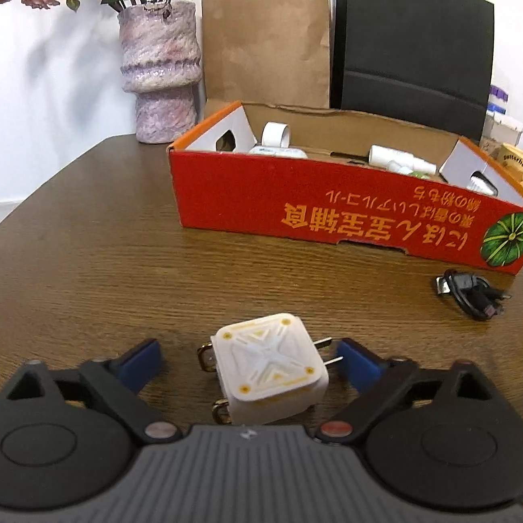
Query: Need depth of the white cube-shaped plug adapter at (270, 366) from the camera. Roughly is fine.
Result: approx. 0.11 meters
Query: The white cube-shaped plug adapter at (270, 366) — how wide is it in reality? Roughly is fine.
Result: approx. 0.04 meters
Query: Looking at this photo, what's the depth of the red cardboard box at (291, 200)? Roughly is fine.
Result: approx. 0.21 meters
